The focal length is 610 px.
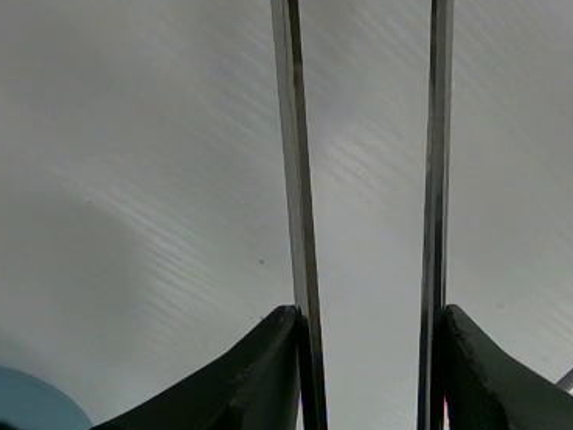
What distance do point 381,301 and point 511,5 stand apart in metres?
0.132

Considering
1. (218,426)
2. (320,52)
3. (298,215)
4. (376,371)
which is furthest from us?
(376,371)

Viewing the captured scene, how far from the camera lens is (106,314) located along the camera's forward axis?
0.869 ft

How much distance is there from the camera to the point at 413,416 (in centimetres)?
29.5

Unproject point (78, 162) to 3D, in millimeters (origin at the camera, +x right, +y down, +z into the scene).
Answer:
(-77, -19, 238)

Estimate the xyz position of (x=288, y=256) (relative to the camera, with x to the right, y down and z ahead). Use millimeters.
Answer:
(1, 18, 256)

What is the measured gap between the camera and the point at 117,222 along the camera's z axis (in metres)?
0.248

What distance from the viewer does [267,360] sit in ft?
0.350

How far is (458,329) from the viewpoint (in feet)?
0.394

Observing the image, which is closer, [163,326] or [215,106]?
[215,106]

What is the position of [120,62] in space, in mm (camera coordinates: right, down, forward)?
(-58, -53, 224)

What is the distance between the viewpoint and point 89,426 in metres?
0.283

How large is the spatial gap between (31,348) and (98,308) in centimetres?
3.6

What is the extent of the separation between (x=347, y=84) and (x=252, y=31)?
0.039m

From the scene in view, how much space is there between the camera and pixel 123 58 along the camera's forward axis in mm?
223

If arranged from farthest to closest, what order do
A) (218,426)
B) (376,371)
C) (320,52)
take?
(376,371) → (320,52) → (218,426)

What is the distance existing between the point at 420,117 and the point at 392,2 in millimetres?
44

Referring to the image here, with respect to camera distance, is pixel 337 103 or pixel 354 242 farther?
pixel 354 242

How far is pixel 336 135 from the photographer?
9.30 inches

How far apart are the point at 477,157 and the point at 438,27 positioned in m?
0.054

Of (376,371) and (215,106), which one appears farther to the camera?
(376,371)

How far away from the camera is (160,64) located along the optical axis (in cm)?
22.4

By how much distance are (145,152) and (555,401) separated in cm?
18.6
